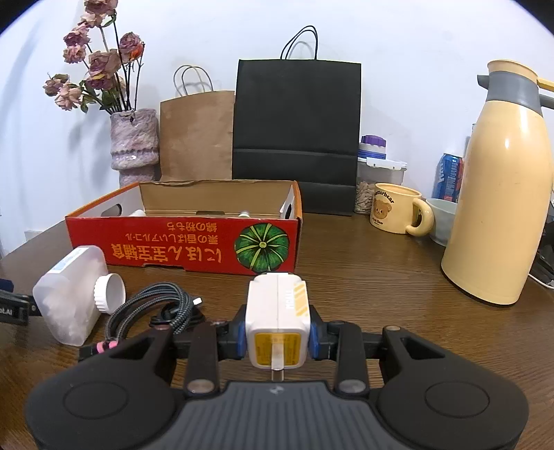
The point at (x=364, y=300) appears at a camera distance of 26 centimeters.
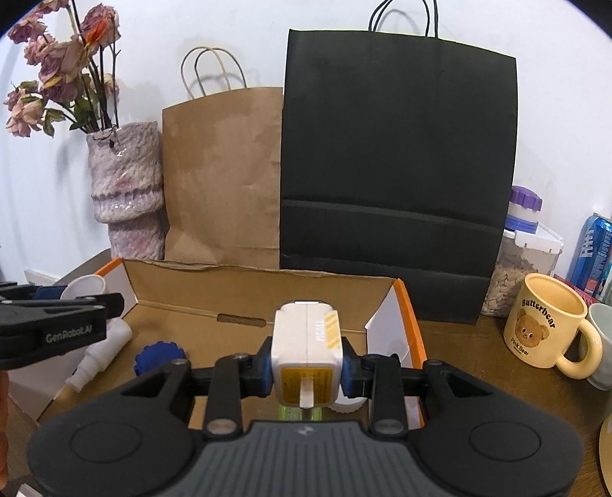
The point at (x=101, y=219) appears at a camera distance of 35 centimeters.
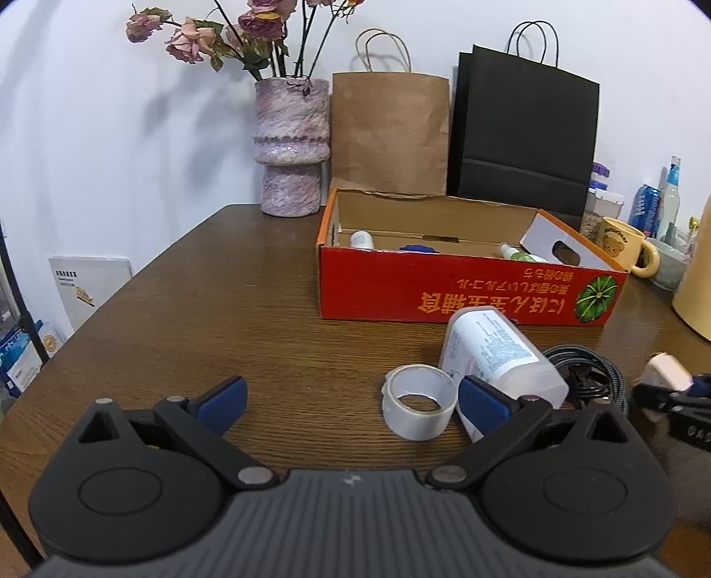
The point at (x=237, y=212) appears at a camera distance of 58 centimeters.
